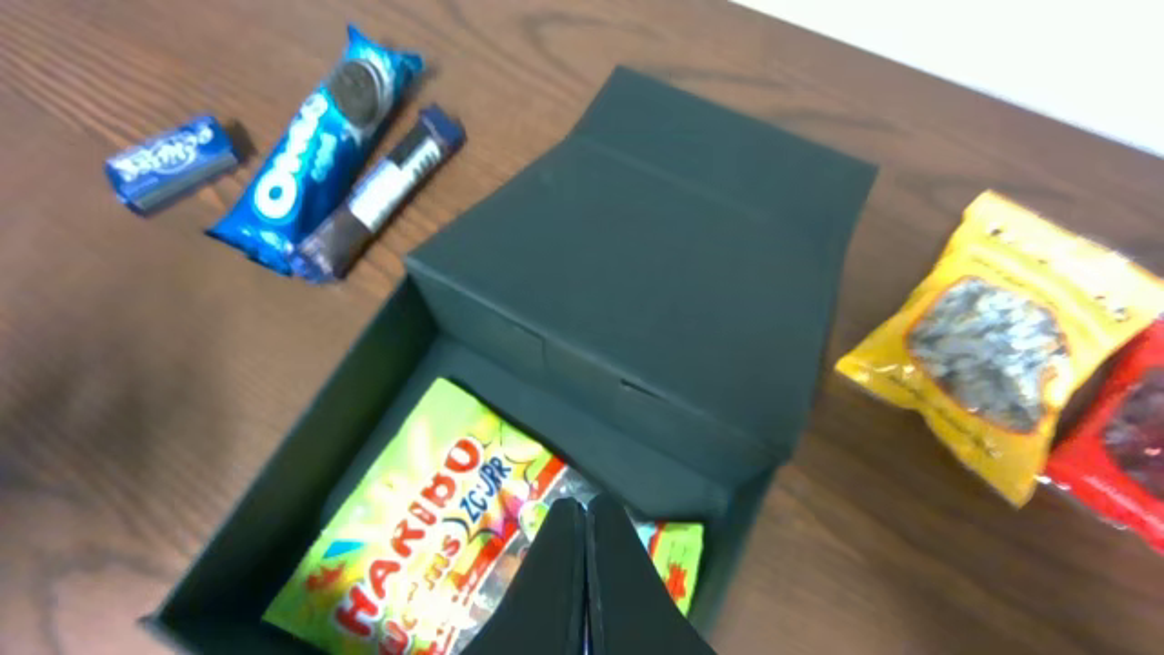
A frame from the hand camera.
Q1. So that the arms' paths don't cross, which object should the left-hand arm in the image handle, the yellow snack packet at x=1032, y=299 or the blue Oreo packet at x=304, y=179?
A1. The blue Oreo packet

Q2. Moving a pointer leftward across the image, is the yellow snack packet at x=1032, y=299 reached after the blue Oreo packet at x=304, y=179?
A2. No

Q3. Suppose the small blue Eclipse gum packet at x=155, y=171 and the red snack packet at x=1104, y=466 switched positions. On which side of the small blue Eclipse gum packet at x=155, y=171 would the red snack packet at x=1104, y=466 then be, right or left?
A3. Left

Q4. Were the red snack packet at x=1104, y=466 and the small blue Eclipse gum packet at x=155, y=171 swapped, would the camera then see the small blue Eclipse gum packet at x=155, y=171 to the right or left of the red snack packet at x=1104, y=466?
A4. Right

